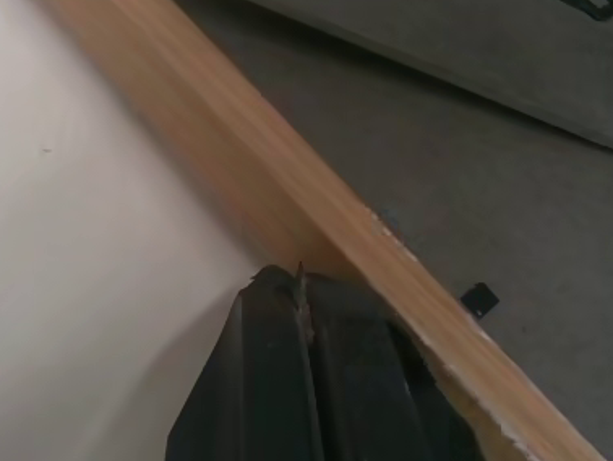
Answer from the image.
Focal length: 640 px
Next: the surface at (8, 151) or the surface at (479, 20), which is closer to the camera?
the surface at (8, 151)
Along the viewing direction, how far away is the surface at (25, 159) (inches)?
4.4 in
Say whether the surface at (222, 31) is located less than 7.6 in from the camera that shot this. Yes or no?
yes
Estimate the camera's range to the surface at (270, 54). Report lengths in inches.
4.4 in
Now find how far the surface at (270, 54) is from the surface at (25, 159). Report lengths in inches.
1.9 in
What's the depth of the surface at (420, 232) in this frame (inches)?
4.1 in
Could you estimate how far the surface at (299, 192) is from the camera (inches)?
3.9 in
